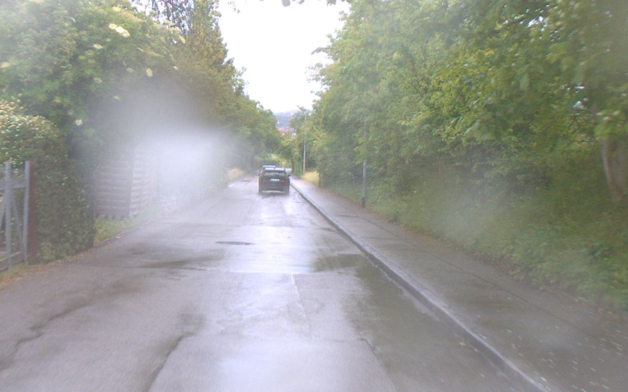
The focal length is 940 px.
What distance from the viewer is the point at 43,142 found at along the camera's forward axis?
13573mm

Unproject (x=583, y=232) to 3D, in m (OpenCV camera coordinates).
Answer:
(3.55, 0.45, 12.58)

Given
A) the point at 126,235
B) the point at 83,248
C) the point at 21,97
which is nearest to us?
the point at 21,97

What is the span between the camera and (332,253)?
17889mm

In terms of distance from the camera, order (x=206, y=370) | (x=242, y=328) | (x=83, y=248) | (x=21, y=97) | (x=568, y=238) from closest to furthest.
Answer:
(x=206, y=370) < (x=242, y=328) < (x=568, y=238) < (x=21, y=97) < (x=83, y=248)

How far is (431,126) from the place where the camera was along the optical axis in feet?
64.6

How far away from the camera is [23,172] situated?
44.1ft

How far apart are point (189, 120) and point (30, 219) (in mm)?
17112

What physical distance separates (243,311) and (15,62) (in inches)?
251

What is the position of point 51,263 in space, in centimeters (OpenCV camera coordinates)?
(-385, 95, 1378)

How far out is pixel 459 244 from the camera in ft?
58.5

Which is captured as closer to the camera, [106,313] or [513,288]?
[106,313]

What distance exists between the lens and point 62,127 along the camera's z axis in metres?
14.9

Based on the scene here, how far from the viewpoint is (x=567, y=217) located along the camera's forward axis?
1354 centimetres

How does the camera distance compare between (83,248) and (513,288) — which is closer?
(513,288)

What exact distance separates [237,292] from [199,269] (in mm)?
2353

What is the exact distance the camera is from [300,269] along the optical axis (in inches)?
593

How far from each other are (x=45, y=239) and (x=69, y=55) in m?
2.93

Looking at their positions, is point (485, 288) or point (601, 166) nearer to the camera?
point (485, 288)

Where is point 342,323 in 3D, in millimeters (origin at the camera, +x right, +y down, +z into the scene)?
(285, 1226, 9528)

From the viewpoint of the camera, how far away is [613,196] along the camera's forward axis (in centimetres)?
1276

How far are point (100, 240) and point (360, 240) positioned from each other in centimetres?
539

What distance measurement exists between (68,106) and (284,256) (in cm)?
446
